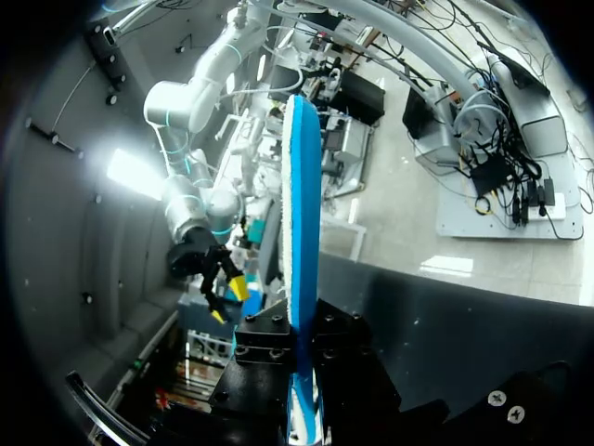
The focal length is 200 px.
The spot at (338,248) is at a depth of 1.93 meters.
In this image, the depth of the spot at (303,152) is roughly 0.07 meters.
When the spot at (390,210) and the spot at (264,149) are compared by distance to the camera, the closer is the spot at (390,210).
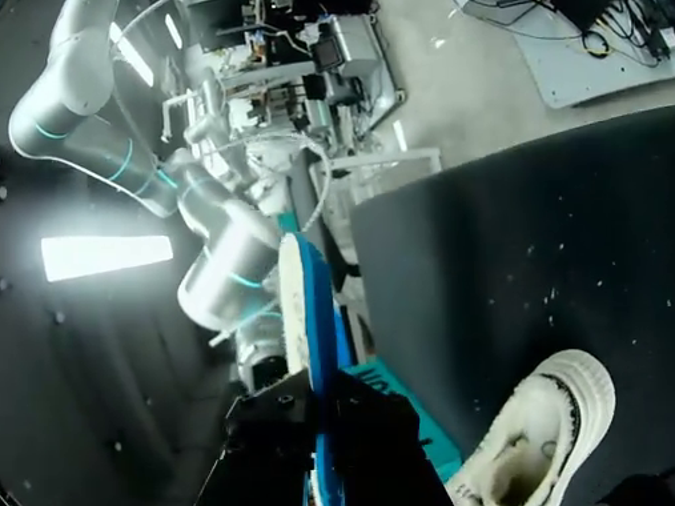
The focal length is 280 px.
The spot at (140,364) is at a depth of 2.69 meters.
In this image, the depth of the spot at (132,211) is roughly 3.14 meters.
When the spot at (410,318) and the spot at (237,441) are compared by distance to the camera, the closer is the spot at (237,441).
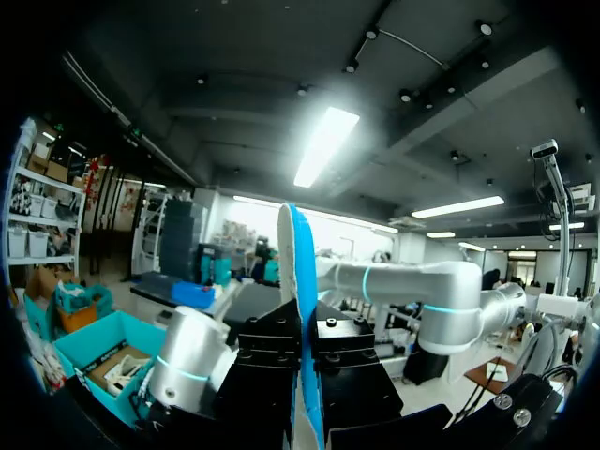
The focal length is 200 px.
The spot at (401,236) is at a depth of 5.00 meters.
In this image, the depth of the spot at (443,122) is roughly 1.36 meters.
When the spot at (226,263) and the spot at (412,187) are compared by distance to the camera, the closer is the spot at (226,263).
